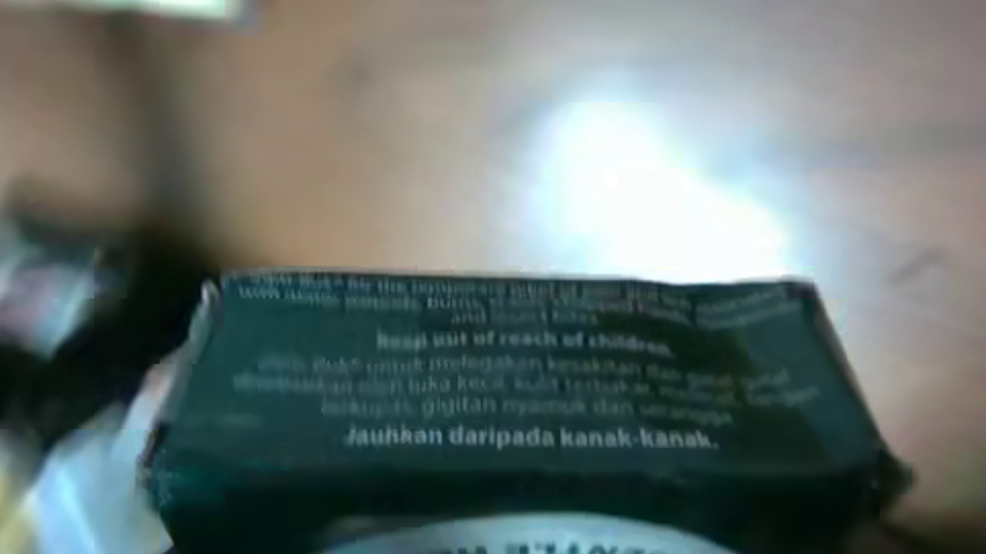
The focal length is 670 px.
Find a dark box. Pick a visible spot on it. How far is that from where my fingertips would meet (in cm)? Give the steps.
Where the fingertips would meet: at (479, 514), depth ≈ 9.5 cm
Dark box: at (508, 387), depth ≈ 6.0 cm
Forward = object depth - fingertip depth = 6.0 - 9.5 = -3.5 cm
Right of the fingertips ≈ 0.3 cm
Down from the fingertips ≈ -2.4 cm
Total distance = √(forward² + right² + down²) = √((-3.5)² + 0.3² + (-2.4)²) = 4.3 cm
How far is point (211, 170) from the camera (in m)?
0.436
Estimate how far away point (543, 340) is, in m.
0.065
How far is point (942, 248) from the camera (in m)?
0.258
